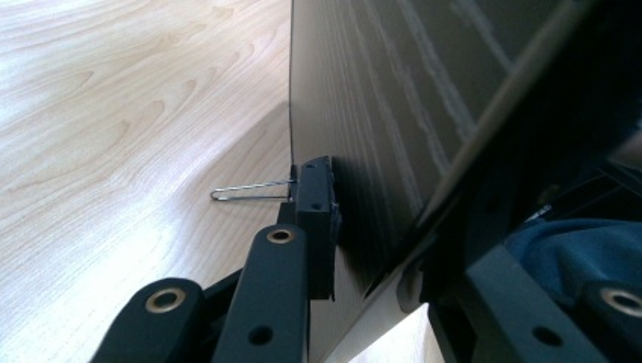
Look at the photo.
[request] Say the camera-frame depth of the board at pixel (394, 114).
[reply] Roughly 7 cm.
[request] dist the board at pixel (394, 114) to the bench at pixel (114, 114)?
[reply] Roughly 30 cm.
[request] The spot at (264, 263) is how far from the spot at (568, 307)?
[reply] Roughly 6 cm.
